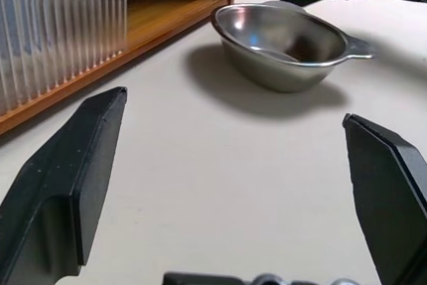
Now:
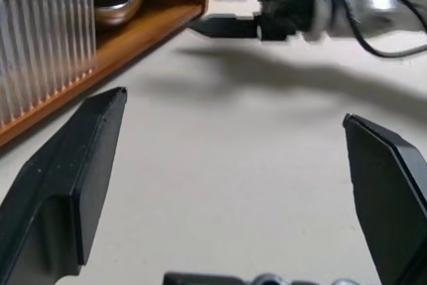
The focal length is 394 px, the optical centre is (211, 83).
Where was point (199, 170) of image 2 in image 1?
[220, 149]
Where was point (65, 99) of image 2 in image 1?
[95, 76]
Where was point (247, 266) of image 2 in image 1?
[264, 238]
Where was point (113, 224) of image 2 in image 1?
[138, 192]
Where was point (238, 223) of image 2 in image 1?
[257, 199]
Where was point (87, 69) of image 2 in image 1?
[117, 50]
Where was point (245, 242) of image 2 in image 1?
[263, 216]
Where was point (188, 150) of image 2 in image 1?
[211, 131]
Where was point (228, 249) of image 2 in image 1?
[247, 221]
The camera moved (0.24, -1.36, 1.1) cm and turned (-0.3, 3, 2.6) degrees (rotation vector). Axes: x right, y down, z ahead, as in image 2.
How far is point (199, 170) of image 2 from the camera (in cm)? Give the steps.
Same point in image 1: (220, 149)
Lens distortion: small
Corrected for the turn = (220, 149) rotated by (0.3, -3, -2.6) degrees = (202, 147)
Shift in y = 147 - 170 = -23 px
Pixels from centre = 147 - 83 = 64 px
Depth = (focal length * move down - pixels from centre * move ahead) / shift = (394 * (-1.36) - 64 * 1.1) / (-23) = (-535.84 - 70.4) / (-23) = -606.24 / (-23) = 26.4 cm
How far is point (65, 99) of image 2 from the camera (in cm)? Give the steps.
Same point in image 1: (95, 76)
Lens distortion: small
Corrected for the turn = (95, 76) rotated by (0.3, -3, -2.6) degrees = (72, 80)
Shift in y = 80 - 99 = -19 px
Pixels from centre = 80 - 83 = -3 px
Depth = (focal length * move down - pixels from centre * move ahead) / shift = (394 * (-1.36) - (-3) * 1.1) / (-19) = (-535.84 - (-3.3)) / (-19) = -532.54 / (-19) = 28.0 cm
